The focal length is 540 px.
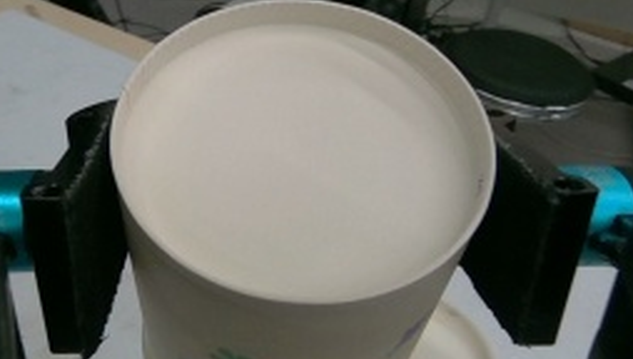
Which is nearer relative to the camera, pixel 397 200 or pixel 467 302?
pixel 397 200

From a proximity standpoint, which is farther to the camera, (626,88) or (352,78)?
(626,88)

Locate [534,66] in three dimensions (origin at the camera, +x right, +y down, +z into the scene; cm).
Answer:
(45.6, -24.1, 121.5)

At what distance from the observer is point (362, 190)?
85 mm

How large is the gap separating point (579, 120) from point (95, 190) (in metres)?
2.107

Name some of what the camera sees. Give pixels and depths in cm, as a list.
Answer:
- paper cup (297, 193): 8.3 cm

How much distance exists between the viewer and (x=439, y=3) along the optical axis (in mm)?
2505

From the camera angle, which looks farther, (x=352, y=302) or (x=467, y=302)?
(x=467, y=302)

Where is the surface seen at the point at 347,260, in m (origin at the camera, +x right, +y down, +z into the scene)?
(0.004, 0.011, 0.078)

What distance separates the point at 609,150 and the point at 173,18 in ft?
5.332

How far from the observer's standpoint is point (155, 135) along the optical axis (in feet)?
0.279

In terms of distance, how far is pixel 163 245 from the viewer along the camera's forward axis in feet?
0.238

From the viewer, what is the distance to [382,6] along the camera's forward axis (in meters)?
1.810

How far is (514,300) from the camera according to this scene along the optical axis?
0.093m

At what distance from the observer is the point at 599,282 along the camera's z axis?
46.9cm

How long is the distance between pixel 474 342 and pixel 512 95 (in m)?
1.018

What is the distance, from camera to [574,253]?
86 mm
